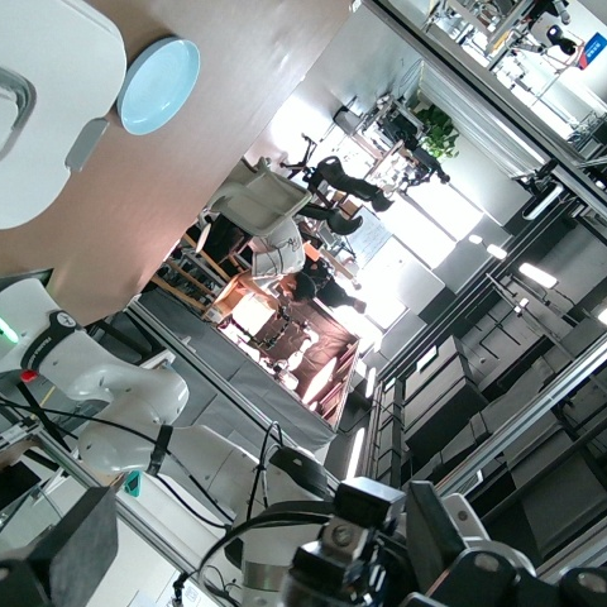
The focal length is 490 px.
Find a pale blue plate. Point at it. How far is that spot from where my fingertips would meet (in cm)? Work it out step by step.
Where the fingertips would meet: pixel (265, 494), depth ≈ 16.4 cm
Pale blue plate: pixel (161, 79), depth ≈ 81.6 cm
Forward = object depth − fingertip depth = 81.6 − 16.4 = 65.2 cm
Right of the fingertips ≈ -21.6 cm
Down from the fingertips ≈ -44.8 cm
Distance = √(forward² + right² + down²) = √(65.2² + (-21.6)² + (-44.8)²) = 82.0 cm
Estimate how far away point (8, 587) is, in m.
0.099
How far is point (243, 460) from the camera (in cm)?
77.5
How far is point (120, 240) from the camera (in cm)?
121.2
